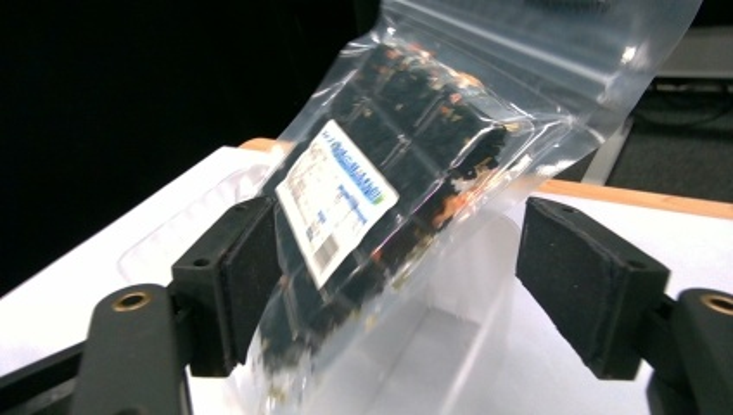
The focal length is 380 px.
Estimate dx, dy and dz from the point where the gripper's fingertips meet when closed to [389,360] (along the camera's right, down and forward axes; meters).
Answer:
(0.007, 0.092, 0.129)

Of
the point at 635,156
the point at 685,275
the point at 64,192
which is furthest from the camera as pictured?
the point at 635,156

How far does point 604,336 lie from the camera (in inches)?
2.89

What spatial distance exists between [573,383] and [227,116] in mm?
1297

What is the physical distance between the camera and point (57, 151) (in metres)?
0.94

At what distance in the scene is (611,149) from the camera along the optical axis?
4.412 ft

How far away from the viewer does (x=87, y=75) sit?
3.138 ft

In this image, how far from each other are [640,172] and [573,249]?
148.6 cm

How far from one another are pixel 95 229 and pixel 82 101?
1.126 feet

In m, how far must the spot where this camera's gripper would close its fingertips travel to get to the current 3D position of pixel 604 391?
0.17

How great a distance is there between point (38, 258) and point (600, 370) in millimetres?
1245

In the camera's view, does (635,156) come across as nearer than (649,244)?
No

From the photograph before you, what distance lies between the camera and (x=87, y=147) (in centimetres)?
98.7

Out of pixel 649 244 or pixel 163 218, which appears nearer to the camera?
pixel 649 244

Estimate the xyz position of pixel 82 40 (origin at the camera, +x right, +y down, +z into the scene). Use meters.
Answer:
(-0.711, -0.417, 0.934)

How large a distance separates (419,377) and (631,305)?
181 millimetres

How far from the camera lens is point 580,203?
1.023ft

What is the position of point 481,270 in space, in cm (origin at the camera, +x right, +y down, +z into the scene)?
(7.7, 4.3, 25.2)

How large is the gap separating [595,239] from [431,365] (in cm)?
18.0

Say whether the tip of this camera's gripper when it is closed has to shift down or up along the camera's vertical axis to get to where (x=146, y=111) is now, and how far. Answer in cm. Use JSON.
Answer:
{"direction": "up", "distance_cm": 28.3}

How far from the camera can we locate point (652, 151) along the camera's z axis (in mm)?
1330

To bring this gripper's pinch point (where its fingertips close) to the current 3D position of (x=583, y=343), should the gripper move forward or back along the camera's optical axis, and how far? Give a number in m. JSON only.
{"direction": "back", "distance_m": 0.034}

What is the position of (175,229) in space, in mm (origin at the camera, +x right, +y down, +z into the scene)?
(-214, 25, 421)

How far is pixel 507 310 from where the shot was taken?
9.76 inches

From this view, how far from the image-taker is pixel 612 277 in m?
0.07

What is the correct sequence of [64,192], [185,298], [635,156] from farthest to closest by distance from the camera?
1. [635,156]
2. [64,192]
3. [185,298]

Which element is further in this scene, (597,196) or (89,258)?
(89,258)
